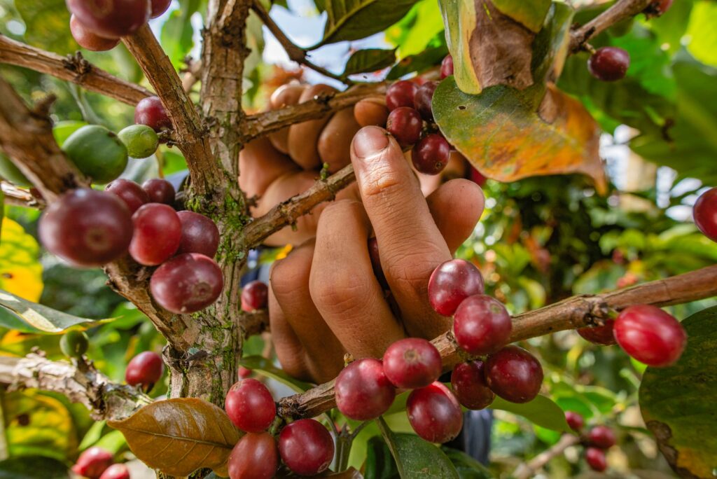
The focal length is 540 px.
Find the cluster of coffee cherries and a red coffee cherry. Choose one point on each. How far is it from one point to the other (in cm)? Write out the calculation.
Cluster of coffee cherries: at (593, 441), depth ≈ 26.9 cm
Red coffee cherry: at (87, 227), depth ≈ 9.0 cm
Gap in the image plane ≈ 19.2 cm
Depth gap = 26.9 - 9.0 = 17.9 cm
Straight-line distance = √(gap in the image plane² + depth gap²) = √(19.2² + 17.9²) = 26.2 cm
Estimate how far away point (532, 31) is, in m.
0.133
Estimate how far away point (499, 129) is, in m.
0.142
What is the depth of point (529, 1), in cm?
12.9
